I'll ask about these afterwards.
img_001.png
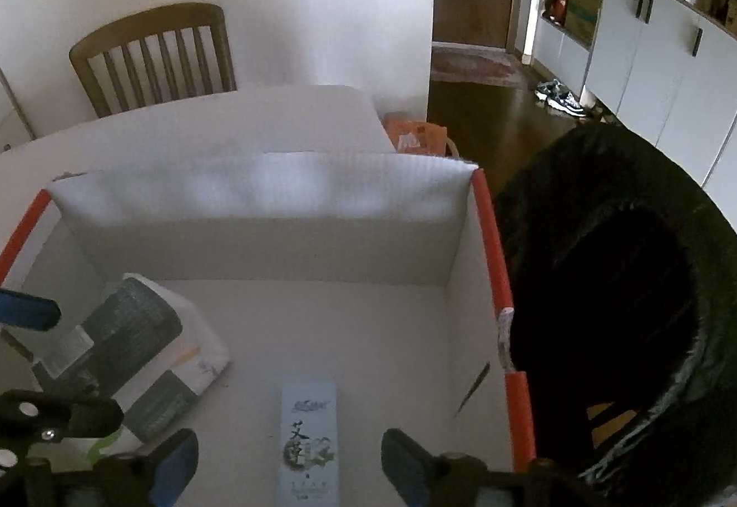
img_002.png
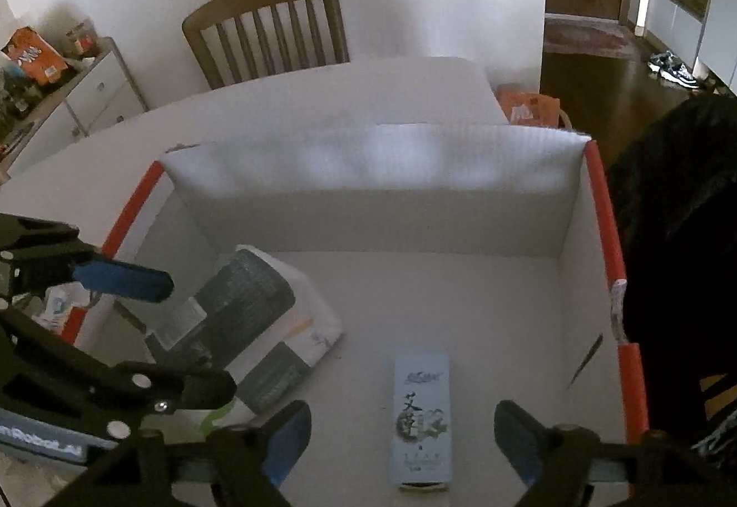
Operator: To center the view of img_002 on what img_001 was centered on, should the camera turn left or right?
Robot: right
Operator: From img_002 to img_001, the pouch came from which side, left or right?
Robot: right
